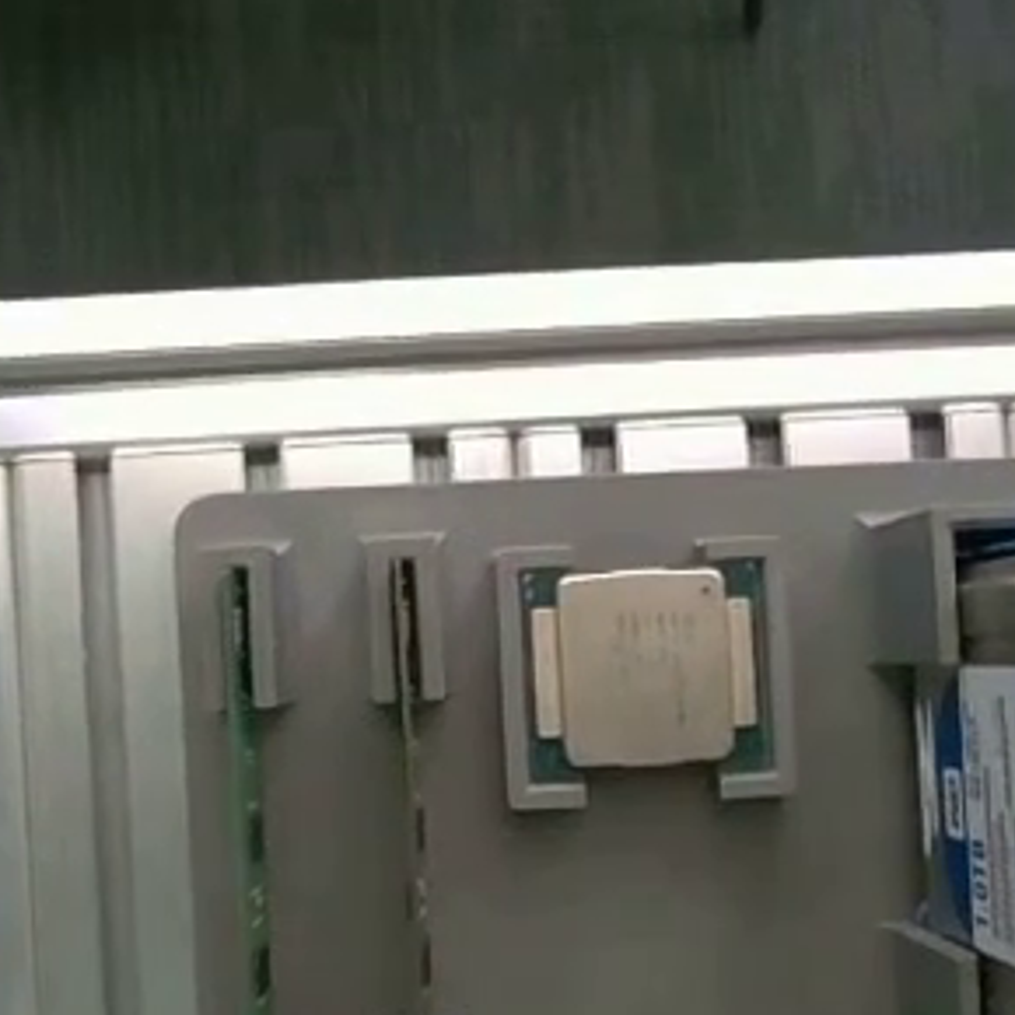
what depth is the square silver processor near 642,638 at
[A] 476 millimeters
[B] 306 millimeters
B
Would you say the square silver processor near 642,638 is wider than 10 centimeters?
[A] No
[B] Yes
A
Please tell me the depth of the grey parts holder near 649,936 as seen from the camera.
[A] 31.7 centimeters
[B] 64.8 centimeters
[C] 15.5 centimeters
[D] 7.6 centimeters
A
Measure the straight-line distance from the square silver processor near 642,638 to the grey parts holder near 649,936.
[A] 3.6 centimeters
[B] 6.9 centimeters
B
